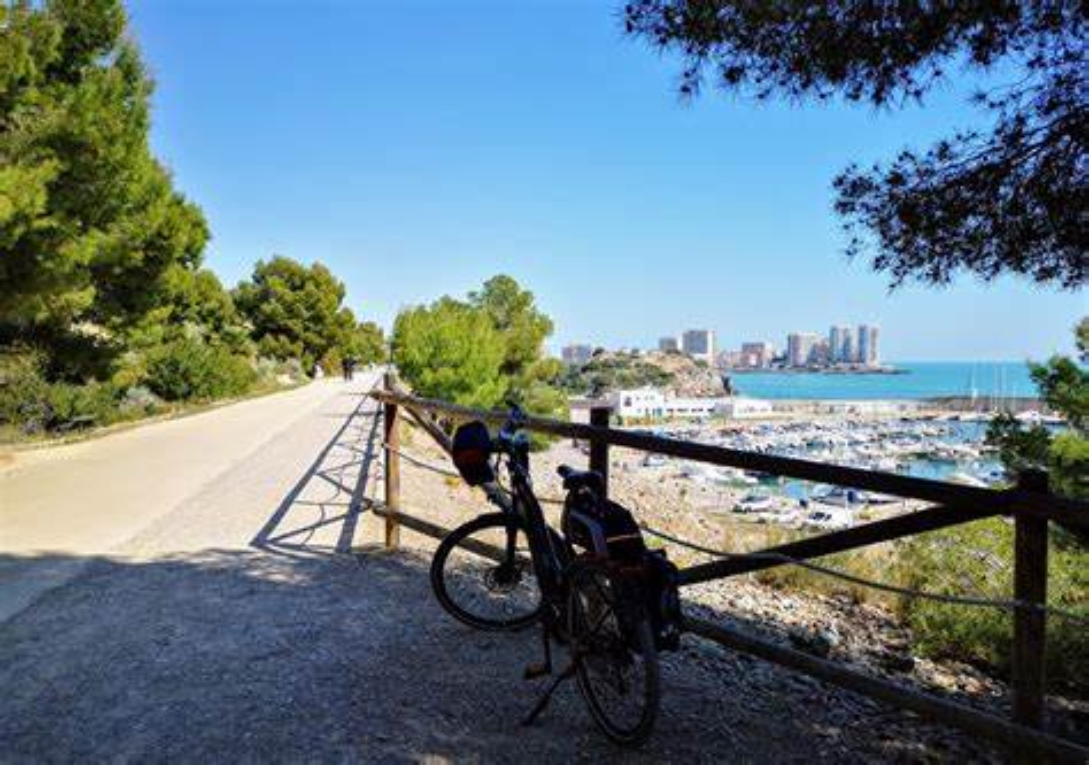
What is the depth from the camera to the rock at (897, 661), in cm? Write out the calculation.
Edge pixels: (879, 661), (916, 662)
Real size across the line of sight ≈ 30.2 cm
Size in the image = √((916 − 879)² + (662 − 661)²) = 37 px
Focal length ≈ 770 px
Distance = focal length × real size ÷ size in the image = 770 × 30.2 ÷ 37 = 628.5 cm
